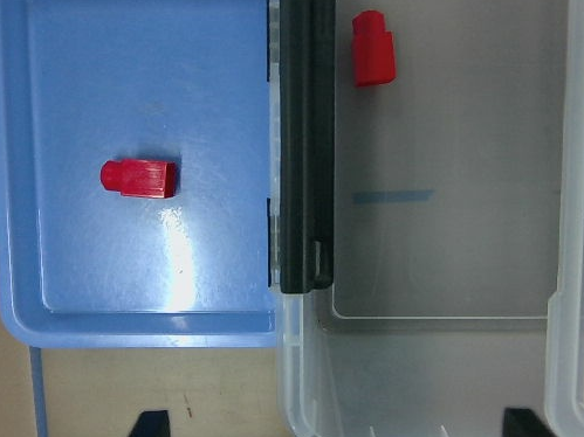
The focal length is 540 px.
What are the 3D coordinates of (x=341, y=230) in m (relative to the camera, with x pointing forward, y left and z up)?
(0.479, -0.044, -0.011)

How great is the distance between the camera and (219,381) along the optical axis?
495 mm

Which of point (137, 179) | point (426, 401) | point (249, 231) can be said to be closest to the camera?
point (426, 401)

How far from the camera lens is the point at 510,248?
482 millimetres

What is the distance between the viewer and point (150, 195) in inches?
17.67

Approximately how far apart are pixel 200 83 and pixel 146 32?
0.06 m

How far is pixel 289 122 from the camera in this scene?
0.984ft

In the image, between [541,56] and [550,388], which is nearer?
[550,388]

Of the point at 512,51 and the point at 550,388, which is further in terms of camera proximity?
the point at 512,51

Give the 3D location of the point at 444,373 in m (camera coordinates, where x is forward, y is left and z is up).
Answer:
(0.417, -0.117, -0.120)

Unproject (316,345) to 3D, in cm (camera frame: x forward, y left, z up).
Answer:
(45.9, -2.1, -10.8)

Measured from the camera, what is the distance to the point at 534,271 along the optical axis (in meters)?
0.48

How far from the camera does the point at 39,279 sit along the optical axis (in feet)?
1.58

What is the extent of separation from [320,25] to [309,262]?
134 mm

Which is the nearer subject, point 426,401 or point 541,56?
point 426,401

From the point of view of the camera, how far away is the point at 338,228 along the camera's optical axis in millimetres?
479

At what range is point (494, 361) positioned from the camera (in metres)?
0.44

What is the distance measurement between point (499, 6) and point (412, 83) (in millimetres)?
98

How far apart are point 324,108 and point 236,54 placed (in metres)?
0.19

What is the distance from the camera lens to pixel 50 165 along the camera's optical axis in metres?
0.47

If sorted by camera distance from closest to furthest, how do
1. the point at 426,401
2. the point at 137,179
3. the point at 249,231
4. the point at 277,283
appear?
the point at 277,283 → the point at 426,401 → the point at 137,179 → the point at 249,231

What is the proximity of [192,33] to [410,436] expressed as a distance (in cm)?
35.6

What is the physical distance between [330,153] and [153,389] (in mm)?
306
